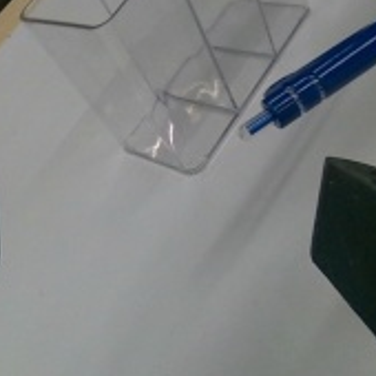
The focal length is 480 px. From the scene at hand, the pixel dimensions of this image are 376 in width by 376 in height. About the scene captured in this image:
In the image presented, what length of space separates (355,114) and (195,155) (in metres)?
0.079

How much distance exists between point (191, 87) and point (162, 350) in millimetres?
120

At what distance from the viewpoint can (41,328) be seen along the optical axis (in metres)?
0.240

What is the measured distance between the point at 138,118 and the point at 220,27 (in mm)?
58

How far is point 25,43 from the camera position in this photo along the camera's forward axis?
0.403 m

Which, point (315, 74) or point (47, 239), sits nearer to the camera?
point (315, 74)

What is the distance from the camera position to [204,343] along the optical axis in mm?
205

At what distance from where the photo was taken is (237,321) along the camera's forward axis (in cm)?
20.5

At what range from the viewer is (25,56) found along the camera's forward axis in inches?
15.40

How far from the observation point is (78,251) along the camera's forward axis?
0.258 metres

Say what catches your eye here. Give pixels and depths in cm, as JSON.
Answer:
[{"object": "organizer", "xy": [189, 51], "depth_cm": 21.7}]

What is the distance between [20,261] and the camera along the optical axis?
0.882ft

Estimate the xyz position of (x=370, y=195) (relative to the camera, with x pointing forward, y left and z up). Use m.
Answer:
(0.094, -0.033, -0.001)

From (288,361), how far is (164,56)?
133 millimetres

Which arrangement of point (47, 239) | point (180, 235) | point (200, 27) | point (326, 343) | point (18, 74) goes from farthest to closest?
point (18, 74) > point (47, 239) > point (180, 235) > point (200, 27) > point (326, 343)

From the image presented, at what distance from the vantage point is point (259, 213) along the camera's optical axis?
0.754 feet

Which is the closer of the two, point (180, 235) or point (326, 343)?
point (326, 343)

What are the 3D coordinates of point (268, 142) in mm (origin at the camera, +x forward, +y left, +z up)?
(250, -40, 23)
